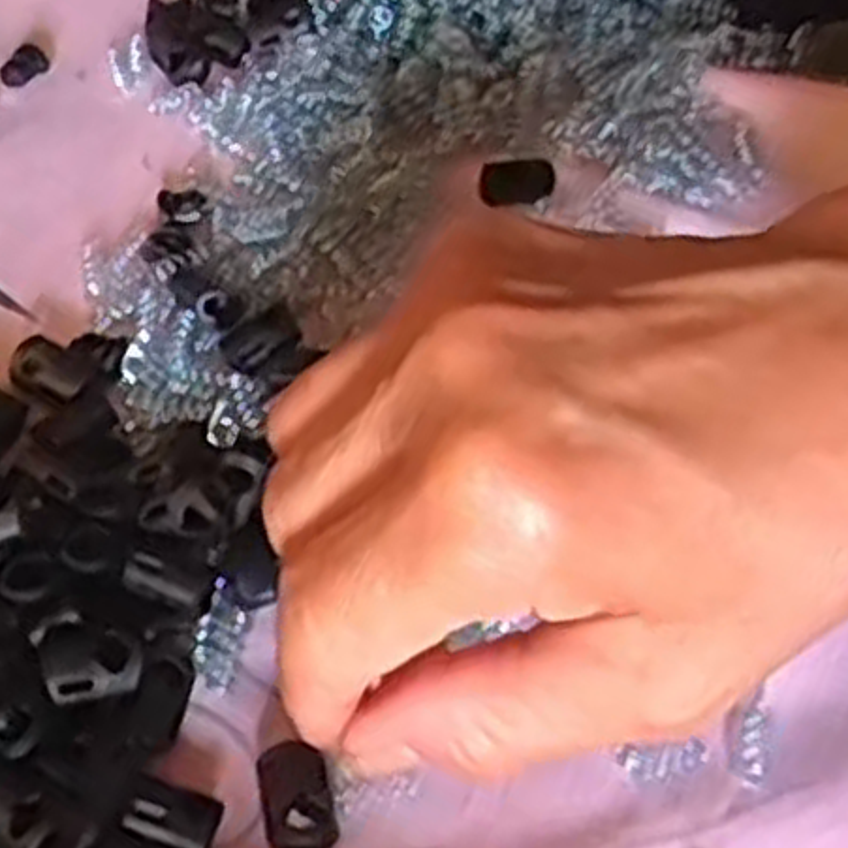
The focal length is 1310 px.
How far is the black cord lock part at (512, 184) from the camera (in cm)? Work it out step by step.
Opposite edges: (477, 185), (555, 182)
Physical size ~ 2.2 cm
Apparent size = sqrt((555 - 477)**2 + (185 - 182)**2) = 78 px
Depth = focal length * physical size / apparent size = 1310 * 2.2 / 78 = 36.9 cm
